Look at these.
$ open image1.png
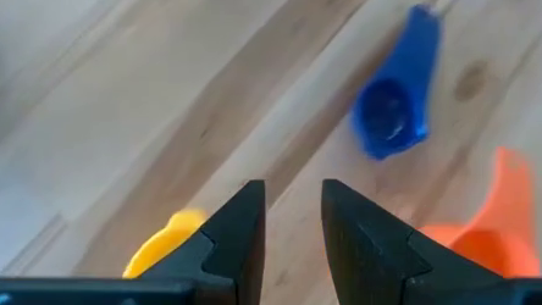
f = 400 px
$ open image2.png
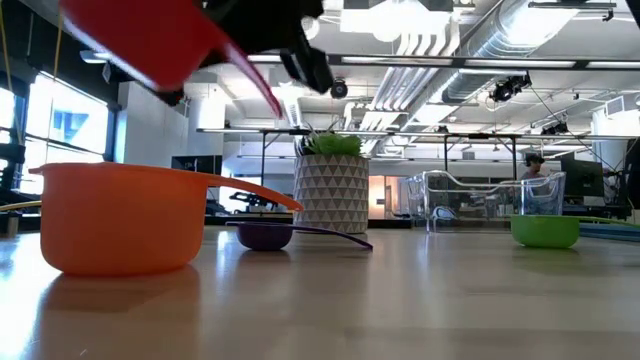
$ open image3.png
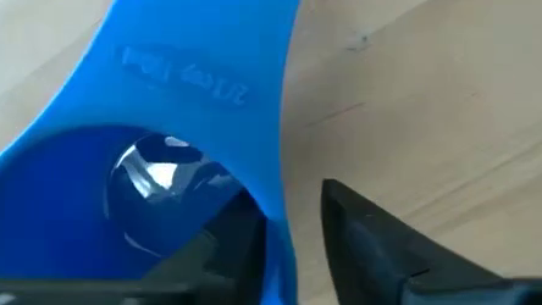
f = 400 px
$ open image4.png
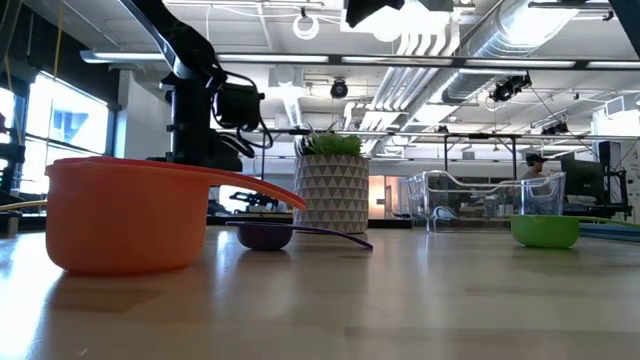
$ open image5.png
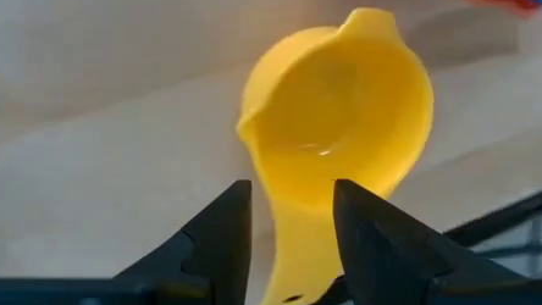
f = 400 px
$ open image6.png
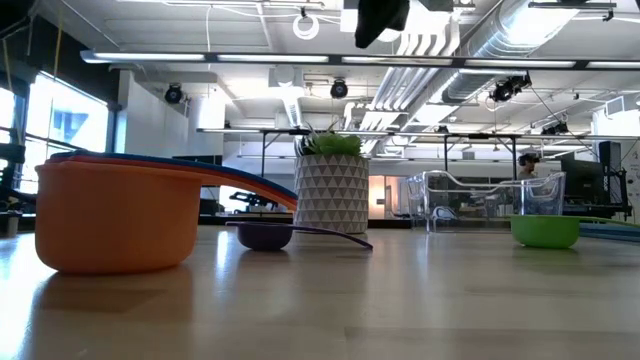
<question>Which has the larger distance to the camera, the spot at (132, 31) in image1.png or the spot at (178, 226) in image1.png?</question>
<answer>It's the spot at (132, 31) in image1.png.</answer>
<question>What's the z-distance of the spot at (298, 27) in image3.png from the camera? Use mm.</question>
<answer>It's roughly 114 mm from the lens.</answer>
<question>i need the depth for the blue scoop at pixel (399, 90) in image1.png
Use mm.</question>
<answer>The depth is 285 mm.</answer>
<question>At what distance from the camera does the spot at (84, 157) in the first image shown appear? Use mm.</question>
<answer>Depth: 242 mm.</answer>
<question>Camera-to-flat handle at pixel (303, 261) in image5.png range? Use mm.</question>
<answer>About 173 mm from the camera.</answer>
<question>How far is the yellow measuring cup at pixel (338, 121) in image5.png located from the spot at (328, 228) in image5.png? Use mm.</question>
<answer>approx 47 mm</answer>
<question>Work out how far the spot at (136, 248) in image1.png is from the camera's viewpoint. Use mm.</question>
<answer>Roughly 248 mm.</answer>
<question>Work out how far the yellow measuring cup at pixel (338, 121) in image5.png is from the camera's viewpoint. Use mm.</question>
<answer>Its depth is about 176 mm.</answer>
